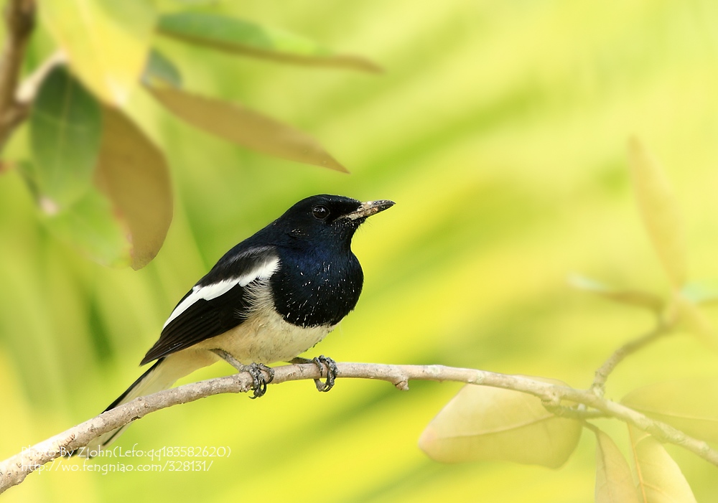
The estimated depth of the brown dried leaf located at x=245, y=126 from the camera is 47.9 cm.
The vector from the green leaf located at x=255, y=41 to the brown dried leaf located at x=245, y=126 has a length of 4.0 cm.
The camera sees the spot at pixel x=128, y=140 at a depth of 46.8 cm.
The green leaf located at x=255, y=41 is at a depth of 48.3 cm.
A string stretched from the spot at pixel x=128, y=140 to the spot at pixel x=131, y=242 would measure 4.7 cm.
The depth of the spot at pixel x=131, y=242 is 47.0 cm.
